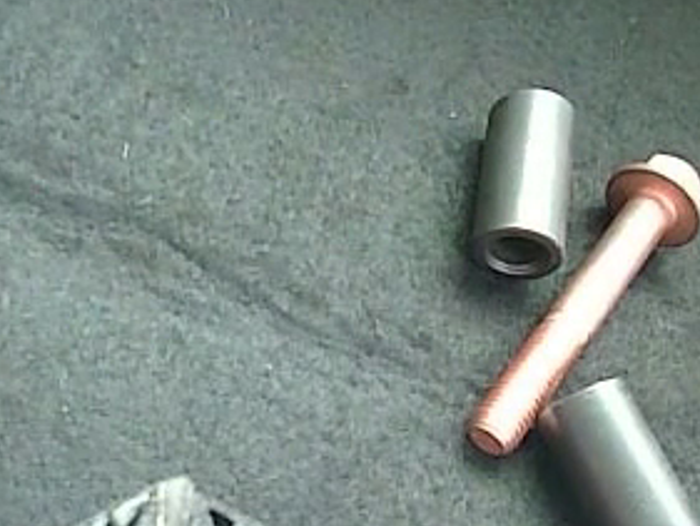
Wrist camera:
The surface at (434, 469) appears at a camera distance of 8 in.
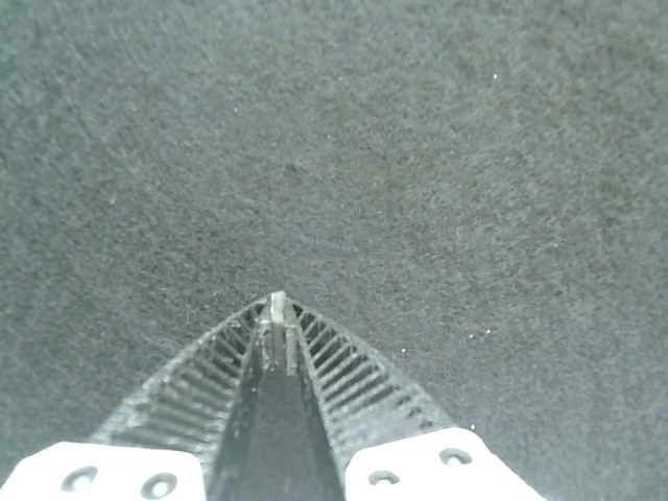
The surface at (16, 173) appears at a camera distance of 5 in.
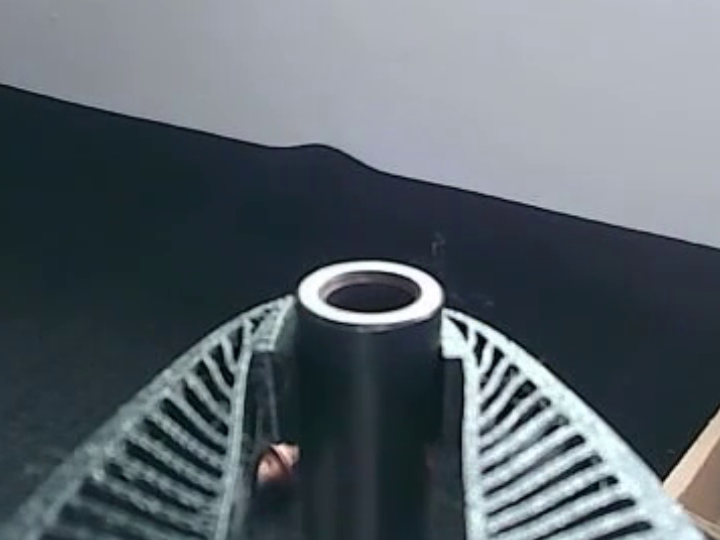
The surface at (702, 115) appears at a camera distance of 19 in.
